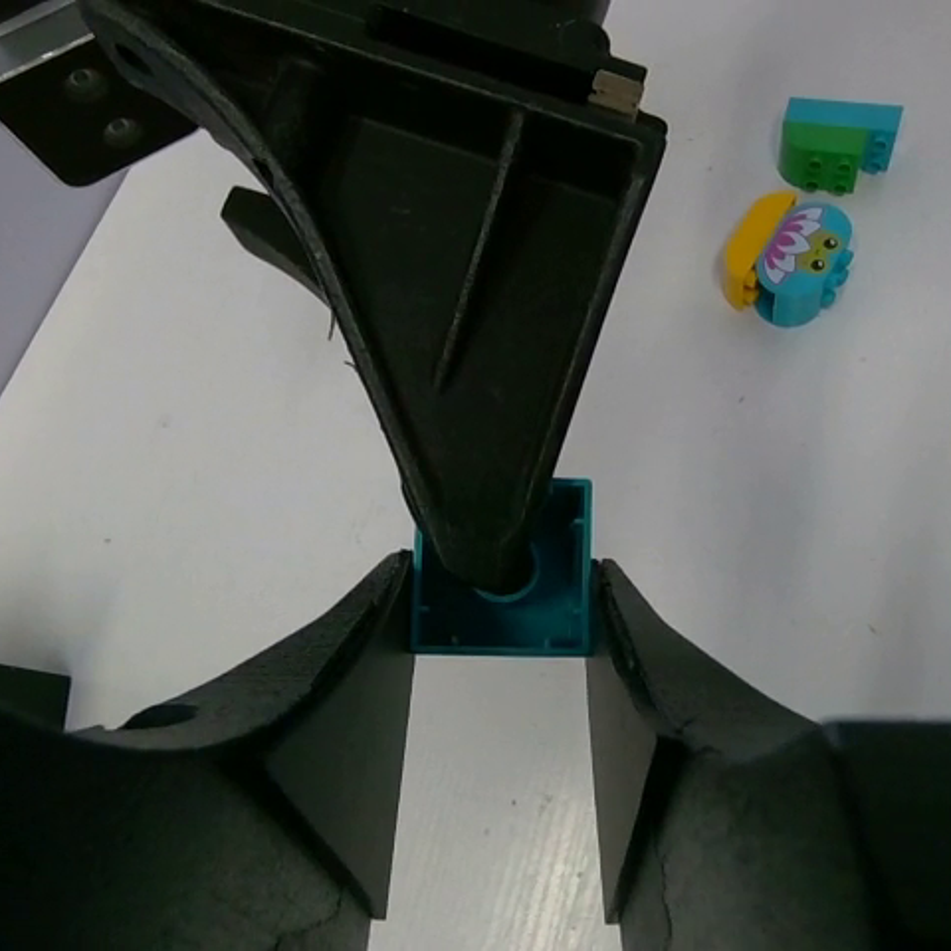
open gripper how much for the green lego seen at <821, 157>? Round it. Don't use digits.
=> four centimetres
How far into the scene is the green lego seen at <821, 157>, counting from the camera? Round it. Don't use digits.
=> forty-four centimetres
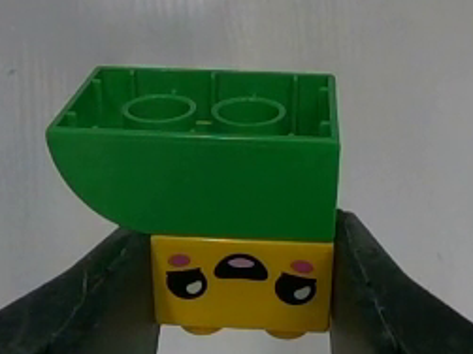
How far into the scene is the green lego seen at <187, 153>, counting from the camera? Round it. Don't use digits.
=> twelve centimetres
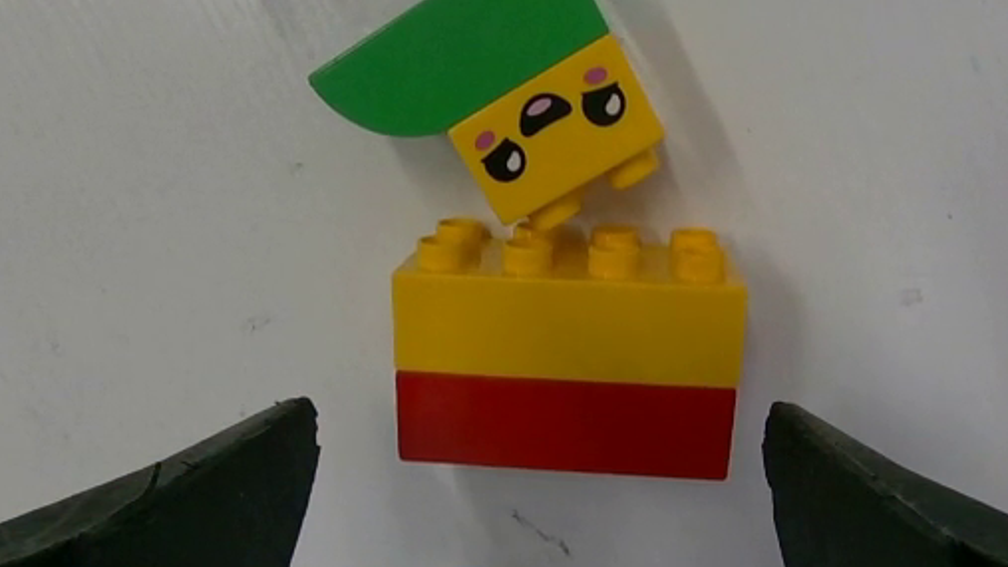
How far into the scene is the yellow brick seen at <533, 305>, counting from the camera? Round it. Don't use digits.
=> fourteen centimetres
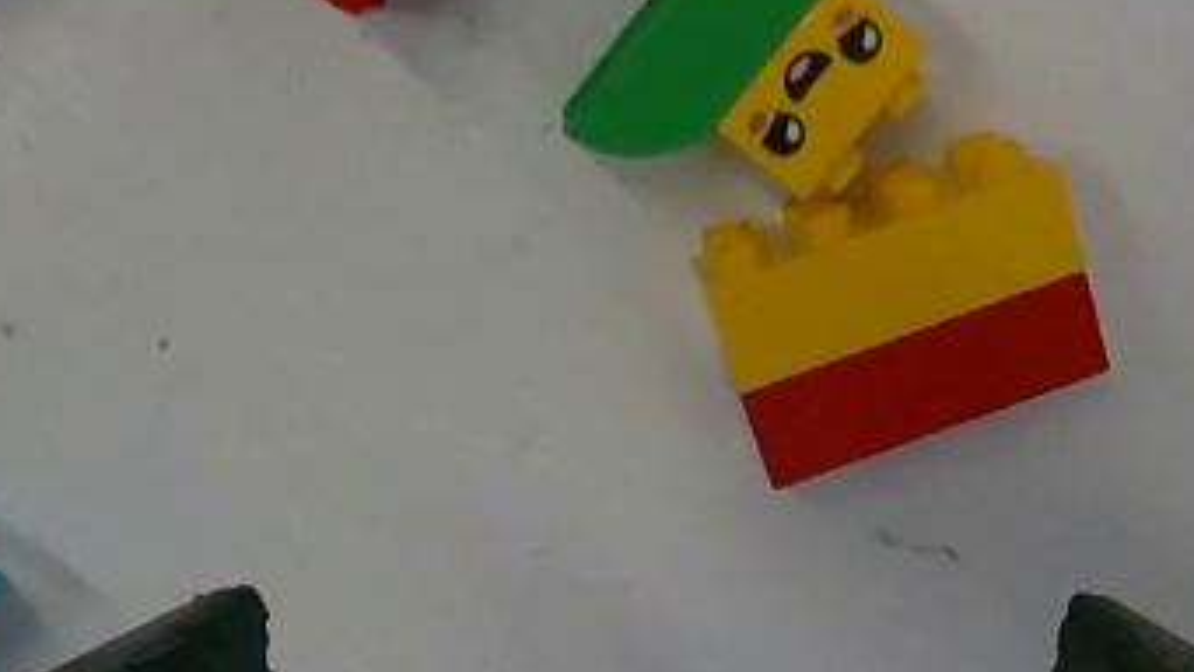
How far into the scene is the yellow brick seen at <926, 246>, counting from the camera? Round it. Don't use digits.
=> twenty-three centimetres
